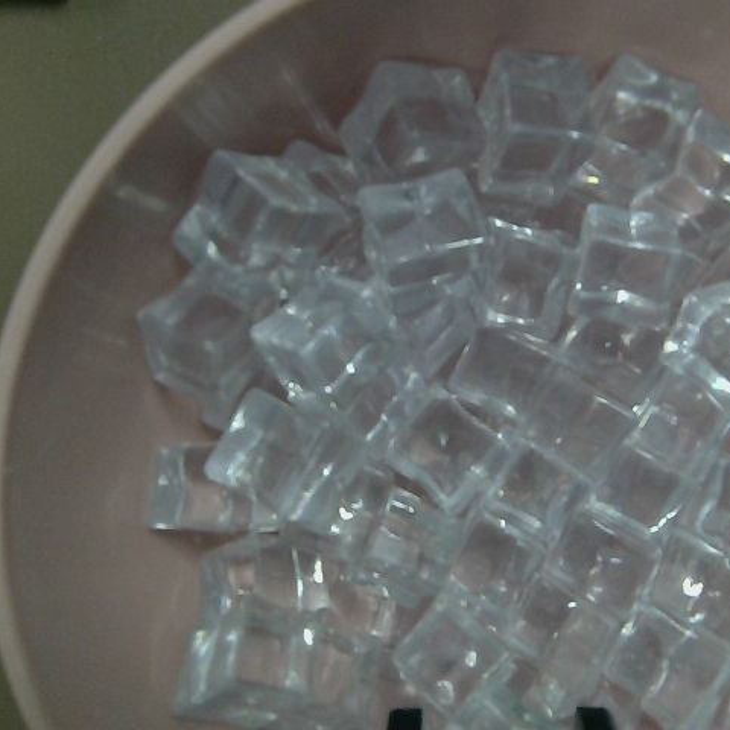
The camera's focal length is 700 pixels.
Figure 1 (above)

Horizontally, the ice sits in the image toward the right.
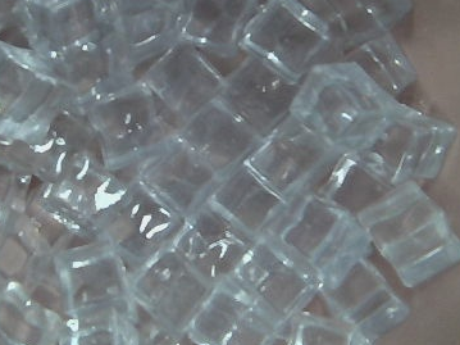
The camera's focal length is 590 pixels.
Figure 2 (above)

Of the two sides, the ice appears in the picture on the right.
